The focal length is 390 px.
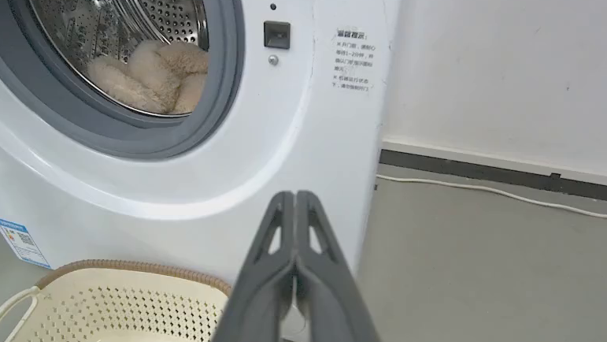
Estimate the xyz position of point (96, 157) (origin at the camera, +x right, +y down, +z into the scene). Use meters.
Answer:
(-0.266, -0.018, 0.479)

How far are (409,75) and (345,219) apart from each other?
546mm

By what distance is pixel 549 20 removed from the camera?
28.25 inches

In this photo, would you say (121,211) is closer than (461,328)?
Yes

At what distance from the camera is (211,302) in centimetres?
53.1

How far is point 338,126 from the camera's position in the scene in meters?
0.337

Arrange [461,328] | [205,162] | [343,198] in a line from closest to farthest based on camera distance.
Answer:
1. [343,198]
2. [205,162]
3. [461,328]

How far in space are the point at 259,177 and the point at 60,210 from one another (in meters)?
0.338

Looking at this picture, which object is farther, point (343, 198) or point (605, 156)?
point (605, 156)

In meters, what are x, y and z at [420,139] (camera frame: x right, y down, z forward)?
(0.274, -0.074, 0.921)

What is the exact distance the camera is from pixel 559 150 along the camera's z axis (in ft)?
2.780

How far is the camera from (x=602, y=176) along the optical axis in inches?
33.30

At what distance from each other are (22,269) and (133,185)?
415 millimetres

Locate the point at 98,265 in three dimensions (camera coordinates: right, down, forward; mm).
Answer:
(-294, 134, 530)

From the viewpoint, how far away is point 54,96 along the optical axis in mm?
473

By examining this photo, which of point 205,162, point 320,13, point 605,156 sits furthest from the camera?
point 605,156

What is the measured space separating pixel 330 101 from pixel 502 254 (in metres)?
0.611

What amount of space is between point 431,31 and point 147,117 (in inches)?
22.65

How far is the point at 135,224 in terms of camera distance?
50.6cm

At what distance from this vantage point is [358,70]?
305mm

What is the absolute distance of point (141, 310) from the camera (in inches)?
22.55

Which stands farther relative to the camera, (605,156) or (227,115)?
(605,156)

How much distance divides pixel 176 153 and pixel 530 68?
70.3 centimetres
